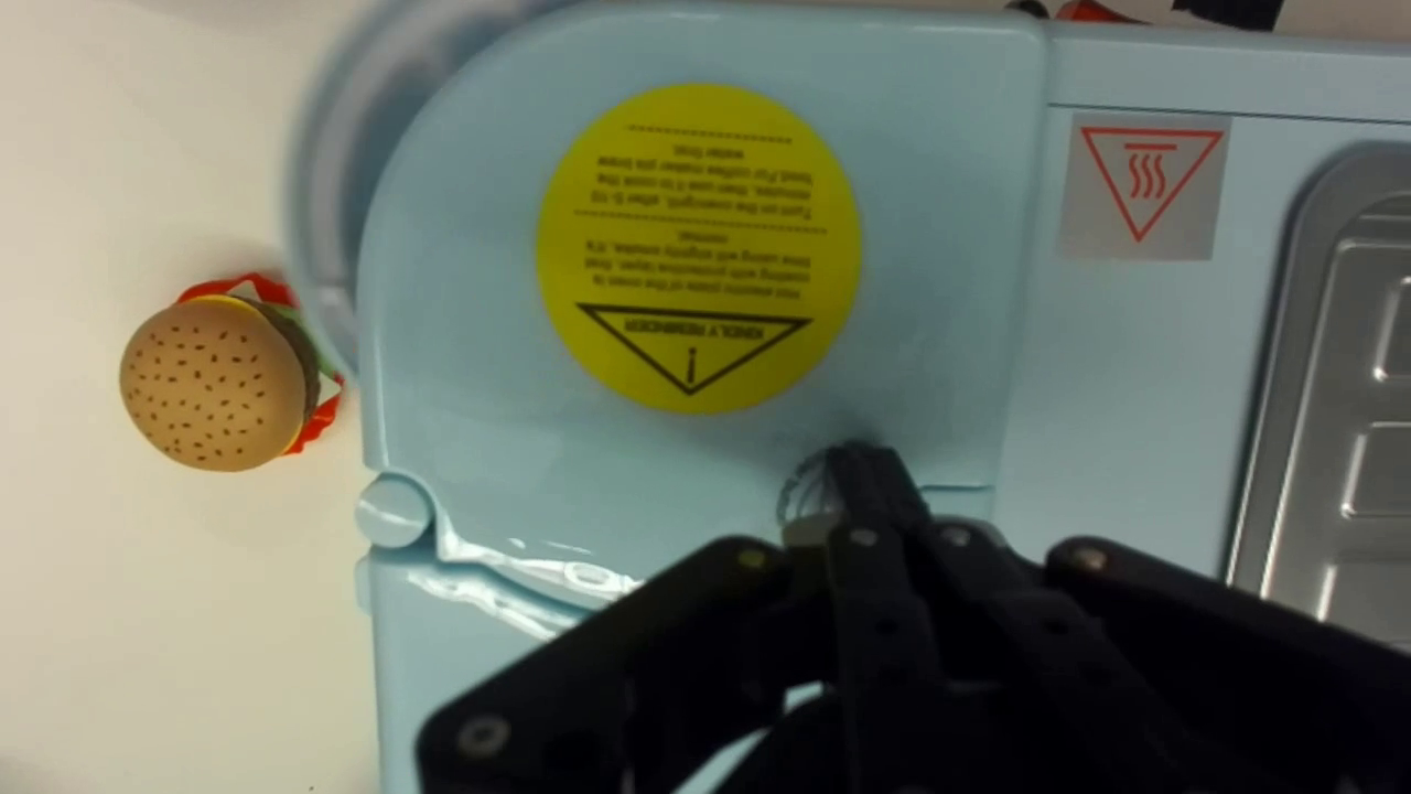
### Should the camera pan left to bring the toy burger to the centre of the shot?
Yes.

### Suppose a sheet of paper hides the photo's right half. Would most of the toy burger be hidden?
No.

